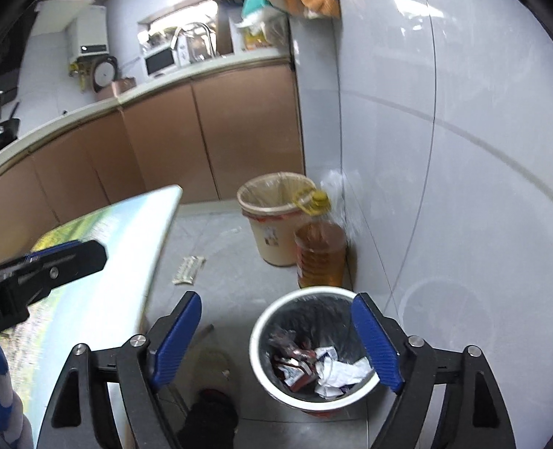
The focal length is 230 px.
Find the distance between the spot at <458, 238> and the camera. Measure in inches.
Estimated at 6.7 in.

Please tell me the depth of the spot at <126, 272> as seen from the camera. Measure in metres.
About 0.258 m from the camera.

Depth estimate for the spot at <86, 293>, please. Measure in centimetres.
It's roughly 23.0 cm from the lens.

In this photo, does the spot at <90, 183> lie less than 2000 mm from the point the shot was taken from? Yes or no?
Yes

